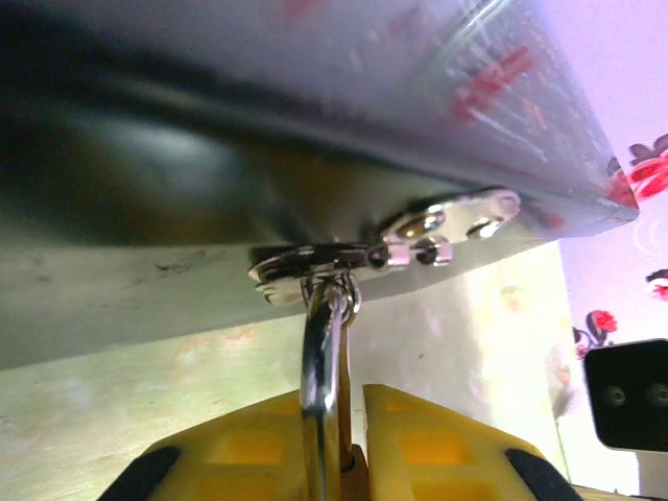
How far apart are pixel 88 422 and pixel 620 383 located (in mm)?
198

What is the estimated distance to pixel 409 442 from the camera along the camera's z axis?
0.226ft

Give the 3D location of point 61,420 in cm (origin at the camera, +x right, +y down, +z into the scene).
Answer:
(-7.2, 4.5, 10.7)

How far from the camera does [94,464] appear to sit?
0.111 m

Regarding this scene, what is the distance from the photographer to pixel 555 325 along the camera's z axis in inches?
17.27

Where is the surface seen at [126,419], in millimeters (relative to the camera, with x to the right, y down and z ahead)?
(-61, 49, 119)

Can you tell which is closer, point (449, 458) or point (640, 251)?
point (449, 458)

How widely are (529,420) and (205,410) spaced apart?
0.306m

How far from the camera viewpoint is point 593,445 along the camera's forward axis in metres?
0.403

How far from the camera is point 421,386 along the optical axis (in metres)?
0.233

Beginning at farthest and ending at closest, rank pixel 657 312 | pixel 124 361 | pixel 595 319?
1. pixel 595 319
2. pixel 657 312
3. pixel 124 361

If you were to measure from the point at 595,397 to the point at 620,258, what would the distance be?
42.7 cm

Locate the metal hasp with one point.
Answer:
(313,266)

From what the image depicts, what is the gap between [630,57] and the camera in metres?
0.520

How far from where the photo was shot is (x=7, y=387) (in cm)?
10.1

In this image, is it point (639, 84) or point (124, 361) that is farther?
point (639, 84)

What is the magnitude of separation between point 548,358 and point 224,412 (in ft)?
1.202

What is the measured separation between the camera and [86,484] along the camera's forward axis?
109 mm
